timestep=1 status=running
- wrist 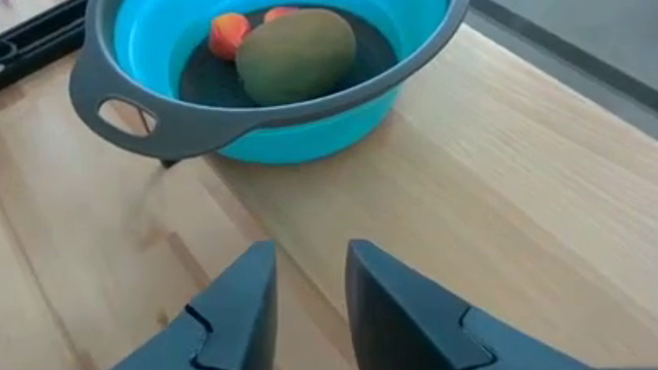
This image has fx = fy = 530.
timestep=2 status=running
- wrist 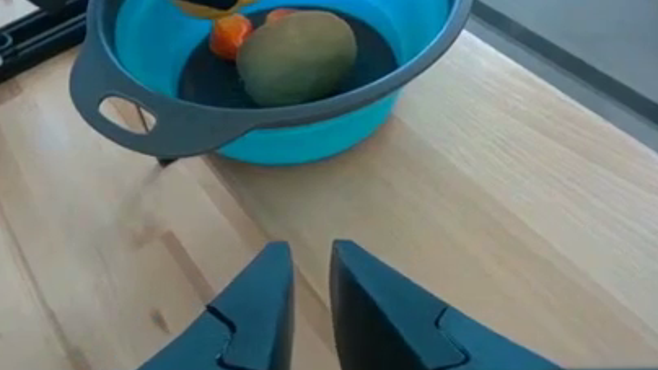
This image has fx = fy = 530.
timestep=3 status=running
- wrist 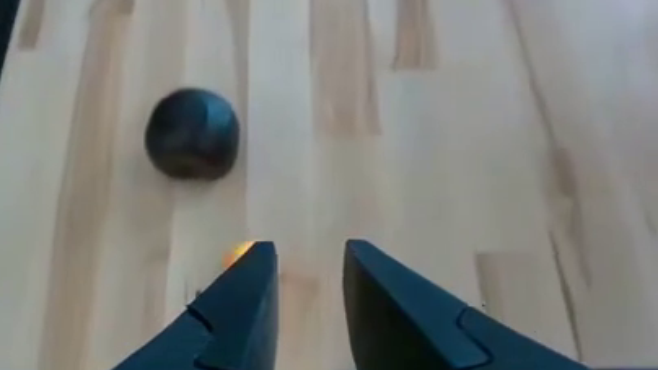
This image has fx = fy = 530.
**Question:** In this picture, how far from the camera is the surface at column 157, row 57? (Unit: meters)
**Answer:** 0.373

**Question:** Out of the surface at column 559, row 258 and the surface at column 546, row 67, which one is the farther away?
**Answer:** surface at column 546, row 67

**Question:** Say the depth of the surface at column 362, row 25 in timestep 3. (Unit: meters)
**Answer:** 0.382

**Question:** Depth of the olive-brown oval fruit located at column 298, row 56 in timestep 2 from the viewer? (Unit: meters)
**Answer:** 0.287

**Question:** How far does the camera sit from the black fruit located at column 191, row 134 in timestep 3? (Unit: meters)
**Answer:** 0.292

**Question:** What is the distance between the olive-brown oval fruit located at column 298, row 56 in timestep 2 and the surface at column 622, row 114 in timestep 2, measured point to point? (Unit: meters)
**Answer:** 1.640

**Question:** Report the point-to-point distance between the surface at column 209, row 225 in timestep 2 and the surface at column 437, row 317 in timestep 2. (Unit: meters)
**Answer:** 0.403

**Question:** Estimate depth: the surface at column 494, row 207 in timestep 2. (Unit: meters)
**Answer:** 0.287

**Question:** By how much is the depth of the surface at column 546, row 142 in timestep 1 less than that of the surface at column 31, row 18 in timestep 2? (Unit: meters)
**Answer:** 0.304

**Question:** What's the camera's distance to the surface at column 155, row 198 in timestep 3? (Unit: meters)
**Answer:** 0.327

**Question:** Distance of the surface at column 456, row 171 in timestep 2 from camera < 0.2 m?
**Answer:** no

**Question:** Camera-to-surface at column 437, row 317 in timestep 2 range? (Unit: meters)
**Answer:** 0.074

